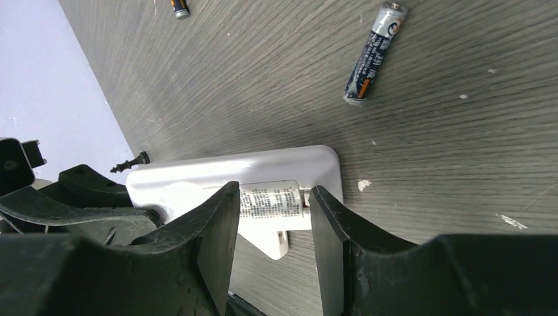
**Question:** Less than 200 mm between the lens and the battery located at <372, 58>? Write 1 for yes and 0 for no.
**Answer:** 1

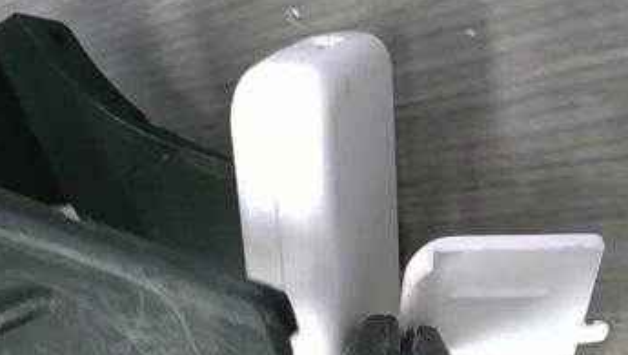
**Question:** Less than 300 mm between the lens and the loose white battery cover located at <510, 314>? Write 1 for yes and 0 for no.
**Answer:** 1

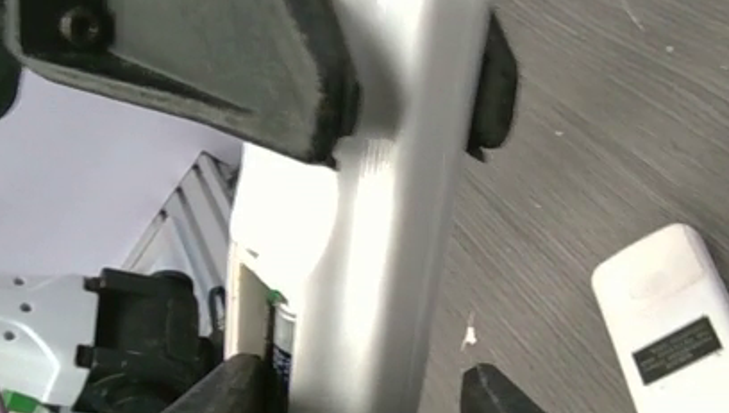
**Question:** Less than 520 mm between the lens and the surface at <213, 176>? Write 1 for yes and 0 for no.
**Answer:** 0

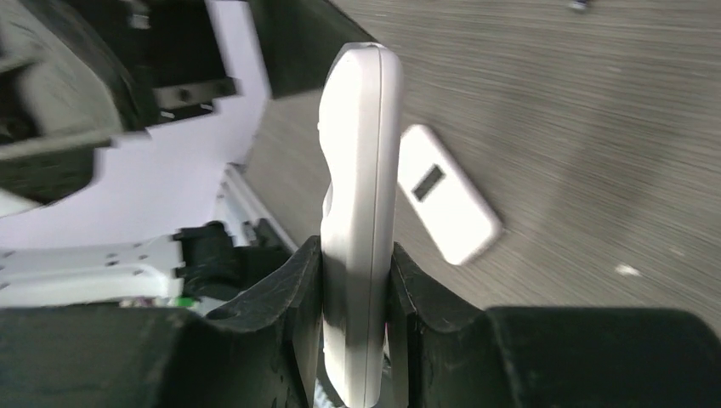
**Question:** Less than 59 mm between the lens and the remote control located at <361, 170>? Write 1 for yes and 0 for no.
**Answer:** 0

